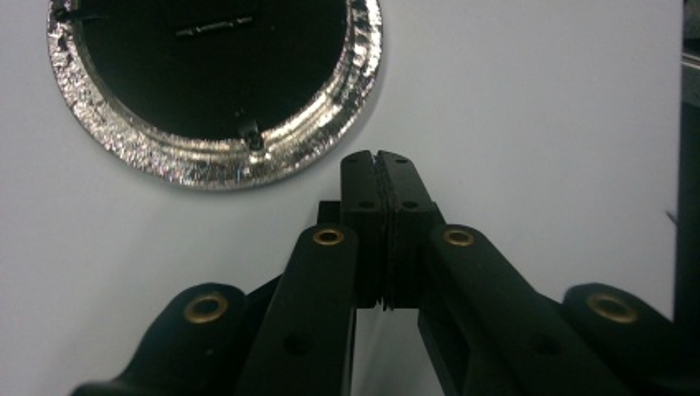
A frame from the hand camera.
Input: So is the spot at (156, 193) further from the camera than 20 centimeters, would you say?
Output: no
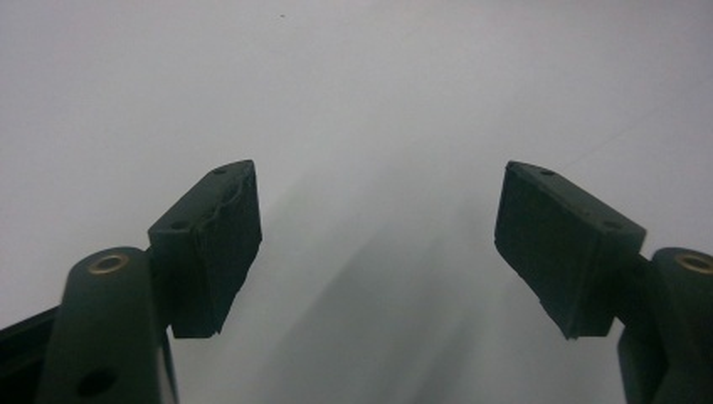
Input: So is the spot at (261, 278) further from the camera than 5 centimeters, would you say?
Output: yes
